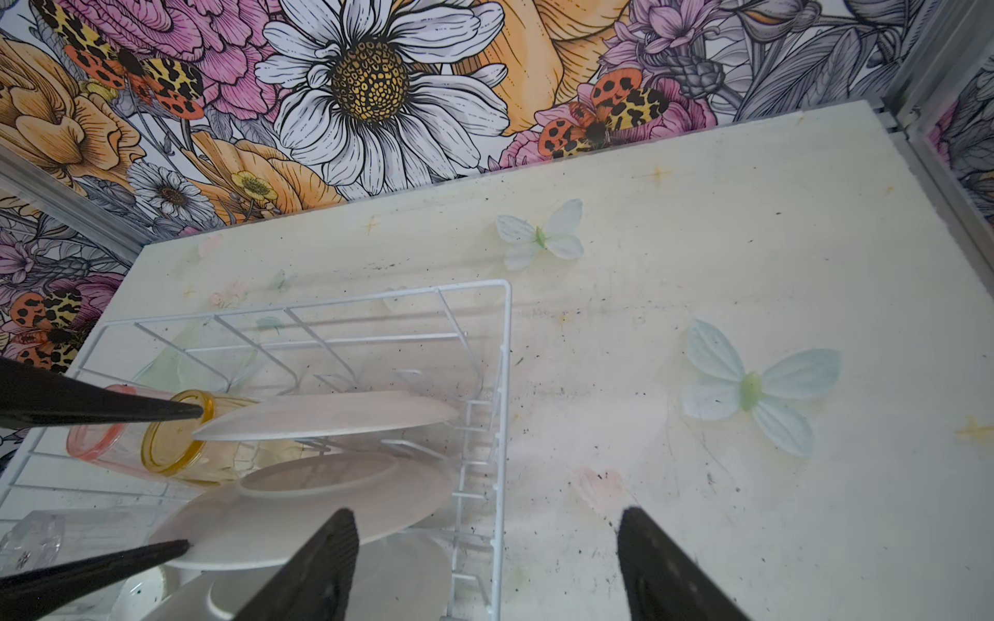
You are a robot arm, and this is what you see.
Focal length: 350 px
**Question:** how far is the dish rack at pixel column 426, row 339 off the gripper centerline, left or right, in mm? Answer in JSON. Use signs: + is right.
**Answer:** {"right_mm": -63}

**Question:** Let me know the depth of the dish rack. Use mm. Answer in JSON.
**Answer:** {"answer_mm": 382}

